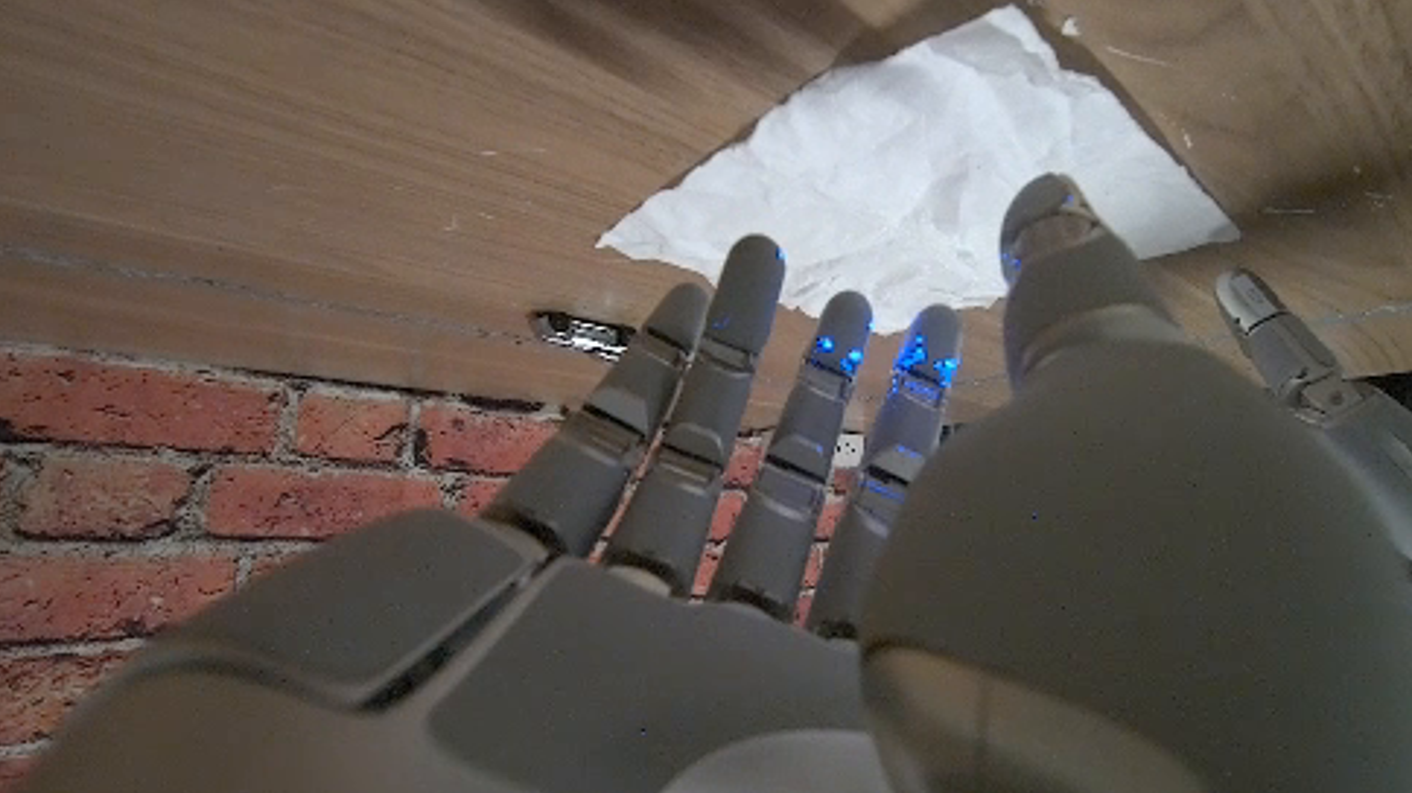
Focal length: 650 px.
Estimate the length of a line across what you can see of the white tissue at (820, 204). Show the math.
Physical size ≈ 20.6 cm
Edges: (633, 256), (1131, 119)
Apparent size = sqrt((1131 - 633)^2 + (256 - 119)^2) = 517 px
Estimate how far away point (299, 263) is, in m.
0.326
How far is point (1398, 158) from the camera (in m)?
0.220
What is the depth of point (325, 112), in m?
0.201
